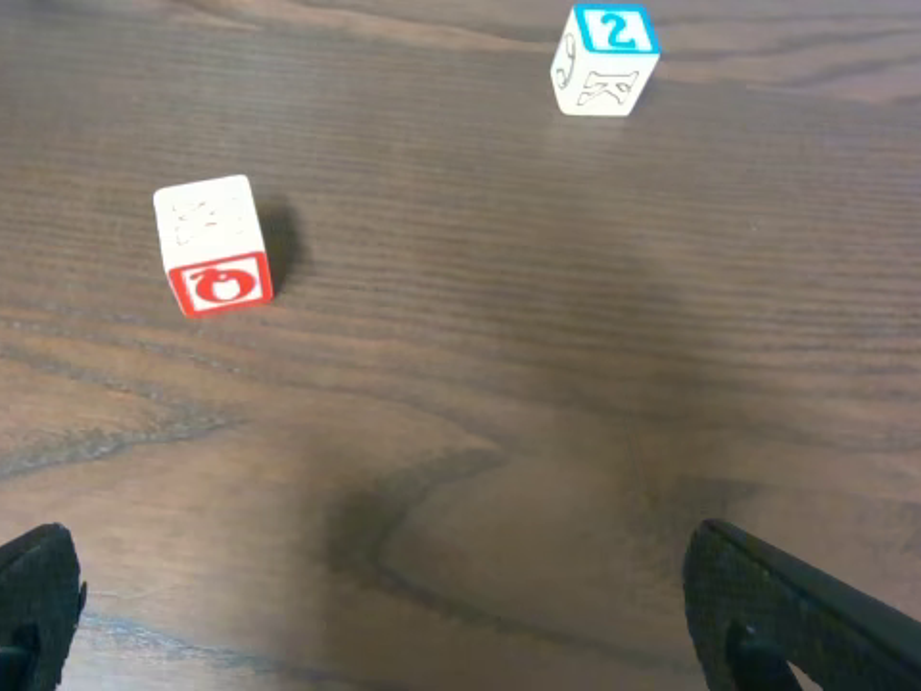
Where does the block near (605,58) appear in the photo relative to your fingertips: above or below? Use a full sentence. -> In the photo, the block near (605,58) is above the fingertips.
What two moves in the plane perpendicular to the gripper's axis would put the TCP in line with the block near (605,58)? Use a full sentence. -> Move the gripper 8.6 cm to the right and 7.2 cm up.
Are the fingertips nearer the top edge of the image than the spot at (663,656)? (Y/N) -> Y.
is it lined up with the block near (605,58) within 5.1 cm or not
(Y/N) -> N
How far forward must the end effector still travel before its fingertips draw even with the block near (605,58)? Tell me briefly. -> Still 18.4 cm.
